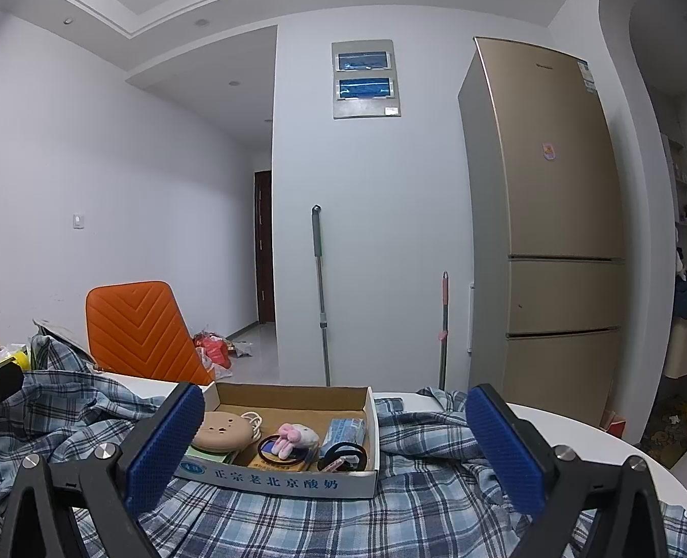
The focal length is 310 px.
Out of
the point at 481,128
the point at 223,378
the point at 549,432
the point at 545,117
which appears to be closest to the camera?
the point at 549,432

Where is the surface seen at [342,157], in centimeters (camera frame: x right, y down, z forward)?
(-0.2, -58.4, 141.9)

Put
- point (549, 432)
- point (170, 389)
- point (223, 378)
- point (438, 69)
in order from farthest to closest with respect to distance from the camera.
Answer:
point (223, 378) → point (438, 69) → point (170, 389) → point (549, 432)

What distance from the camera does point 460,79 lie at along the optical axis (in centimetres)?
129.8

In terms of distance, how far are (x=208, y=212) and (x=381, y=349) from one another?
8.257 feet

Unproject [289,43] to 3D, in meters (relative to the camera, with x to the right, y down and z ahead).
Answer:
(-0.290, -1.361, 1.394)

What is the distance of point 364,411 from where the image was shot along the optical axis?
42.1 centimetres

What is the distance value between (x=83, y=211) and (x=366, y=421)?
2.089 meters

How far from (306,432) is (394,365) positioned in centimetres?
120.3

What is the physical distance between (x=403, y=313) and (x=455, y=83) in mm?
1214

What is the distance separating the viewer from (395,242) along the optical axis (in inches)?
55.73

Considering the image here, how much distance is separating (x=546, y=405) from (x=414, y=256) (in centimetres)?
86.5

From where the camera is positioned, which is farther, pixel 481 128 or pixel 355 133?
pixel 355 133

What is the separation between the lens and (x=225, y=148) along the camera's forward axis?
10.983ft

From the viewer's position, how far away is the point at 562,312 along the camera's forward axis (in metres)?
0.846

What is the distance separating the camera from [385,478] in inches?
11.03

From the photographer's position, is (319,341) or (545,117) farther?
(319,341)

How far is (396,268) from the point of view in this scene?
1.423 metres

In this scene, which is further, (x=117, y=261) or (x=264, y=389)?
(x=117, y=261)

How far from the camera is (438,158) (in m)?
1.356

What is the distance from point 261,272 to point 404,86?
11.112ft

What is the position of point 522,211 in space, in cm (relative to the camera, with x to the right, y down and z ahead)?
(56.6, -21.8, 85.2)

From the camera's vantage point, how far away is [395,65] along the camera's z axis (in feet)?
4.380
